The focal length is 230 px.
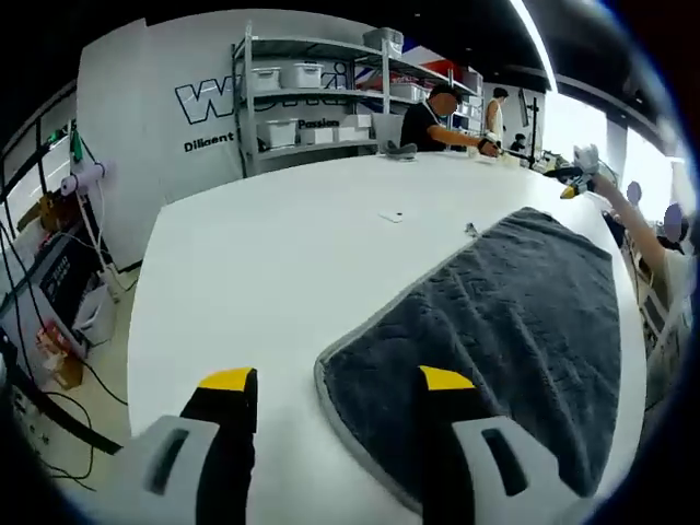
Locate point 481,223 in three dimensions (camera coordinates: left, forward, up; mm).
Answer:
(-275, 399, 82)

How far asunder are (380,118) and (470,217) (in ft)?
4.950

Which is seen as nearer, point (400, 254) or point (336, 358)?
point (336, 358)

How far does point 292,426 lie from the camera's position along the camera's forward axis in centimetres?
13.4

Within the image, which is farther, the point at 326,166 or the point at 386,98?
the point at 386,98

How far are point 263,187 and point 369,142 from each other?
1.885 meters

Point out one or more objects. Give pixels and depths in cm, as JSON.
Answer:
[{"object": "table", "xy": [273, 252], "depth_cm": 32.7}]

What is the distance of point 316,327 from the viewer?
0.702 ft

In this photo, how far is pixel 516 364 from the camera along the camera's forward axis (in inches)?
5.90

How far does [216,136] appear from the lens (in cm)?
180.5

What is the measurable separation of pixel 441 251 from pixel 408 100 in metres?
2.950

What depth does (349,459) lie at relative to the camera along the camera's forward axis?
0.113 metres

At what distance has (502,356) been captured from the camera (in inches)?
6.33

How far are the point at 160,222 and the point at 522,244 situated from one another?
844 mm

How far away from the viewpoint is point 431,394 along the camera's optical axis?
0.080 metres

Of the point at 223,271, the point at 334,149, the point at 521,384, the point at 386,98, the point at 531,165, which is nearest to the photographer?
the point at 521,384

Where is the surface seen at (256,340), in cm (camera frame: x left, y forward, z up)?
(8.3, 19.9, -7.2)

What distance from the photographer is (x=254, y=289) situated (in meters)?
0.260
